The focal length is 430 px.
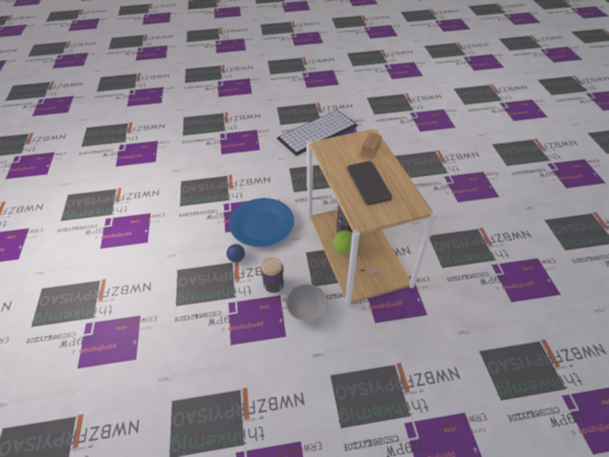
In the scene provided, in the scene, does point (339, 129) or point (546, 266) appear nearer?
point (546, 266)

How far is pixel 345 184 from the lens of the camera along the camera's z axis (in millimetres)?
1074

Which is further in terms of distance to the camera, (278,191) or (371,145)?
(278,191)

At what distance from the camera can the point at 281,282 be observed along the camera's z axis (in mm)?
1211

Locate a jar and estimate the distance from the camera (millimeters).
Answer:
[272, 274], 1165 millimeters

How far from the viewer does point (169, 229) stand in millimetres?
1400

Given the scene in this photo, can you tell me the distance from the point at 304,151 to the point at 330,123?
0.18 m

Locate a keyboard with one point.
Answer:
(317,132)

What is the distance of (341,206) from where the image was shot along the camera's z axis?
3.389 ft

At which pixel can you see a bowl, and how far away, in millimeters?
(306, 302), 1211 millimeters

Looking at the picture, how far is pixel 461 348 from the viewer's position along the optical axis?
112.0 centimetres

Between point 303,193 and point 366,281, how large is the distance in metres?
0.42

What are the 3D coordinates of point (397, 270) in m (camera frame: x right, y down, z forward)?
(0.273, 0.121, 1.267)

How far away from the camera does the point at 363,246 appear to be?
1.33m

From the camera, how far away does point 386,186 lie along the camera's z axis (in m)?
1.06

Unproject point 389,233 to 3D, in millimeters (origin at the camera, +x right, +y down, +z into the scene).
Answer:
(269, 16, 1373)

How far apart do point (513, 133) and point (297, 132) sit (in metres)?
0.84

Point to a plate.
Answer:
(261, 222)

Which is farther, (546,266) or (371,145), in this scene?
(546,266)

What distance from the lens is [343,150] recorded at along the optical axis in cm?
115.9

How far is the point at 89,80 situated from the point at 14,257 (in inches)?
40.06
